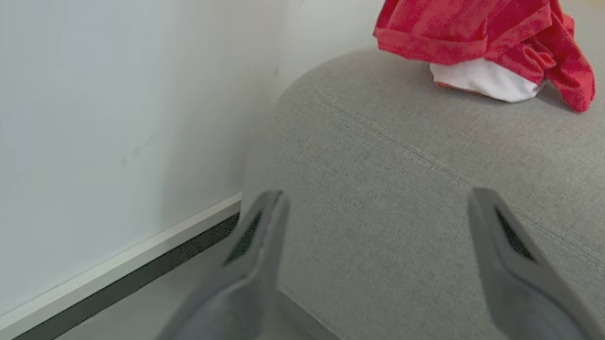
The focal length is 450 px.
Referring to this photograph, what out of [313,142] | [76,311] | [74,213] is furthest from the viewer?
[76,311]

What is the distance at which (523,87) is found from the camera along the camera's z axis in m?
0.401

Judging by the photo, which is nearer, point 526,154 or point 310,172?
point 526,154

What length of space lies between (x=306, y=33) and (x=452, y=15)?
0.266 meters

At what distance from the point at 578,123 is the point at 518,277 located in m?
0.399

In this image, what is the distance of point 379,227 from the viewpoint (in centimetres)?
38.5

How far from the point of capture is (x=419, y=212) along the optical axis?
14.30 inches

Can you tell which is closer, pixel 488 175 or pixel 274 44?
pixel 488 175

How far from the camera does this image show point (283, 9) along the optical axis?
1.822 ft

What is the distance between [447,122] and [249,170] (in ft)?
0.732

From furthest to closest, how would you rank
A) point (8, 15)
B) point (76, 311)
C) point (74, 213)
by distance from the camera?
1. point (76, 311)
2. point (74, 213)
3. point (8, 15)

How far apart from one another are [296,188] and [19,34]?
25.2 centimetres

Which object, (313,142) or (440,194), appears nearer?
(440,194)

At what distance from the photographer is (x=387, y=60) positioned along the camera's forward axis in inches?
18.50

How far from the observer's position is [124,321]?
1.882 feet

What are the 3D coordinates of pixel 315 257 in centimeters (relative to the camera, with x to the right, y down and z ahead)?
(1.5, 8.7, 44.8)

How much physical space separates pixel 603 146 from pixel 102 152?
0.479m

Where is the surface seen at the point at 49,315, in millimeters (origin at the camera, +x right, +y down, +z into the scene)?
(-266, 155, 511)

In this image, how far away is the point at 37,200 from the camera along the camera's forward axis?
44.7cm

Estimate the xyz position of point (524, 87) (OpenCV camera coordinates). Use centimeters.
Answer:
(21.2, -8.0, 40.1)

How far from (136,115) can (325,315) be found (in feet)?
0.929

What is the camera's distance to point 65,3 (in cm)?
37.4

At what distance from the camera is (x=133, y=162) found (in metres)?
0.509
